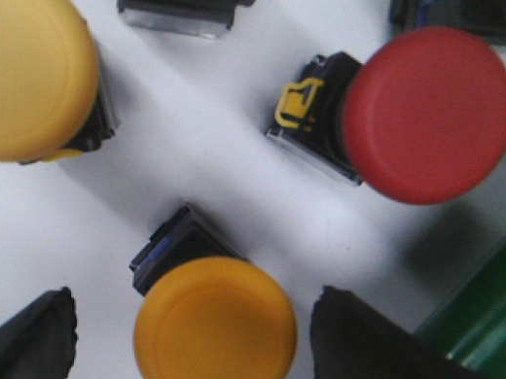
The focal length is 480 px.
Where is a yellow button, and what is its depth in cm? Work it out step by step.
Location: (216, 332)
Opposite edges: (134, 336), (296, 336)
Size in pixels = 296 - 134 = 162 px
Real size: about 3.7 cm
Distance from the camera = focal length * real size / size in pixels = 480 * 3.7 / 162 = 11.0 cm
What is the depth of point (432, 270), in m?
0.19
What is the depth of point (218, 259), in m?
0.11
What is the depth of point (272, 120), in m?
0.18
